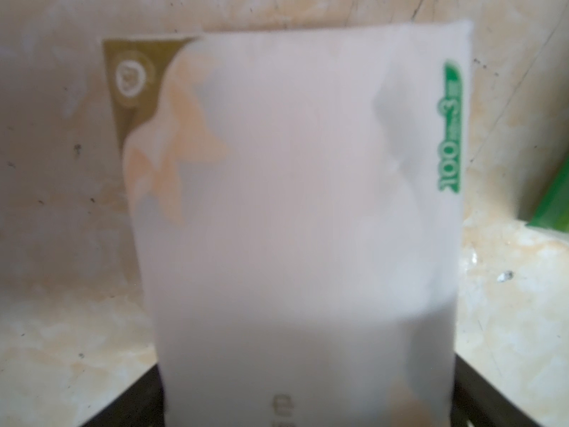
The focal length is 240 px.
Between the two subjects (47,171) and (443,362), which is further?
(47,171)

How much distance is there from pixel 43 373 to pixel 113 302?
55 millimetres

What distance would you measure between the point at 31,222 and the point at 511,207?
0.22m

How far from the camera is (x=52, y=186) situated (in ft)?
0.40

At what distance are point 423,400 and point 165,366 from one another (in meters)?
0.07

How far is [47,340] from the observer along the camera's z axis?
0.443 ft

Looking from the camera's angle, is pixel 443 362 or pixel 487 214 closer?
pixel 443 362

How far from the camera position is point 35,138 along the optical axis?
11.8 cm

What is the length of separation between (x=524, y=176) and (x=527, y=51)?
5.0 cm

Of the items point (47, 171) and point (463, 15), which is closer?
point (463, 15)

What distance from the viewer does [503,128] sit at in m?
0.10

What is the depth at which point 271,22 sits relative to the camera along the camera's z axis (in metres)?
0.10

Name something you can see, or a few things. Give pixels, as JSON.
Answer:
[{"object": "white tissue pack", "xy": [296, 184]}]

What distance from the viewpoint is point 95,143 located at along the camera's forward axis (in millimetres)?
116

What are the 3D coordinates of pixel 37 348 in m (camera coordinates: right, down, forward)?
(-0.124, 0.064, 0.136)

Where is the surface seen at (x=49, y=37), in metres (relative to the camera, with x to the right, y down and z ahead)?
(-0.096, -0.068, 0.110)

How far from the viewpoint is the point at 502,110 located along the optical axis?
9.5 cm

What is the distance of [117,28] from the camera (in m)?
0.11
